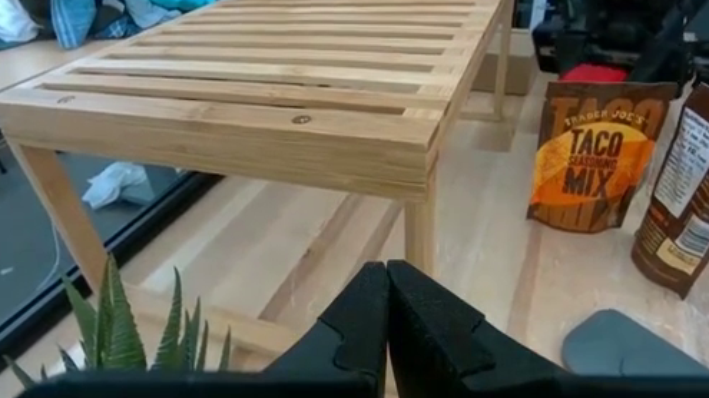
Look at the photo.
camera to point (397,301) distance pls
Around 8.8 centimeters.

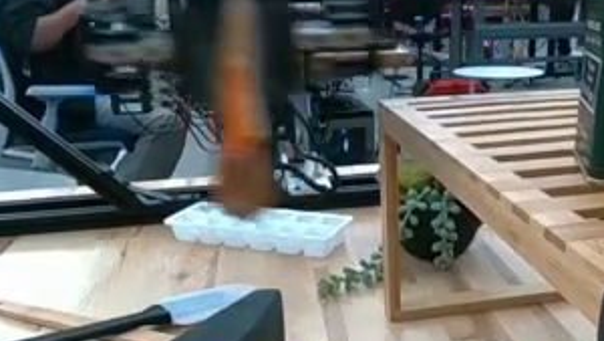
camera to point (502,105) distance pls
Around 42.1 centimeters.

